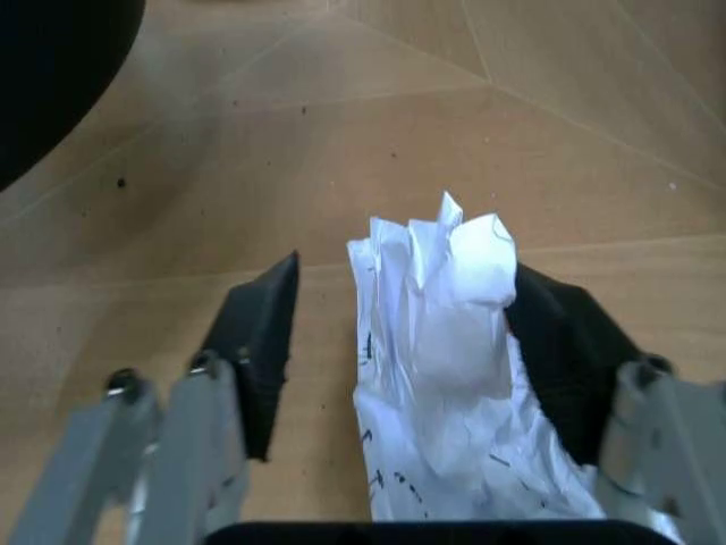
depth of the spot at (x=390, y=329) - 14 centimetres
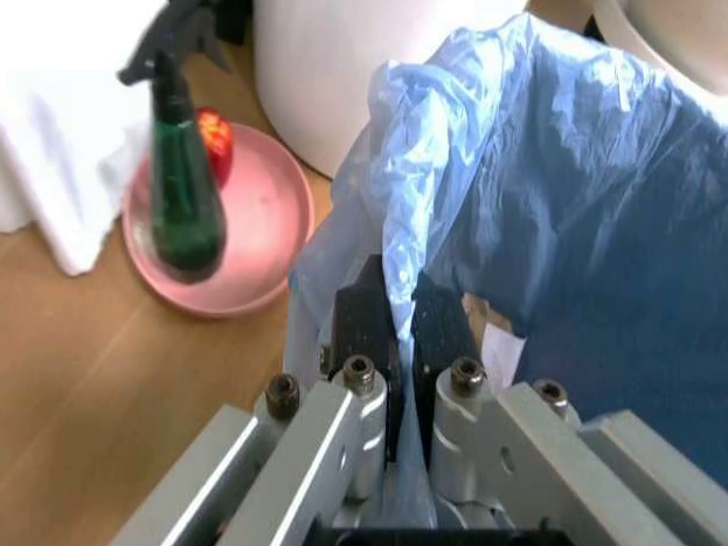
depth of the spot at (x=538, y=477) - 7 centimetres
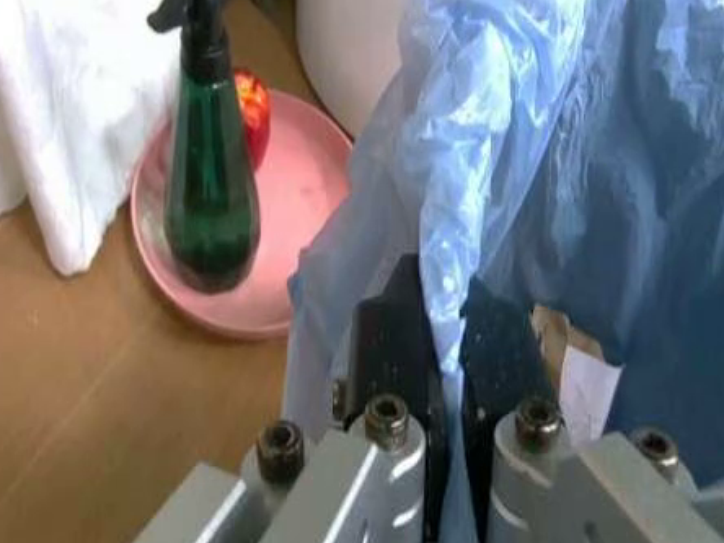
depth of the white curtain at (x=35, y=56) - 33 centimetres
